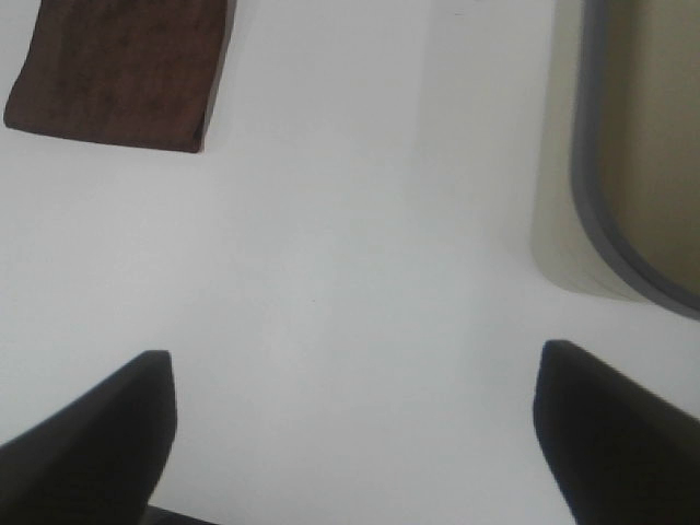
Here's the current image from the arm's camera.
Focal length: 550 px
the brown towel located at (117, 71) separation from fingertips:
42.2 cm.
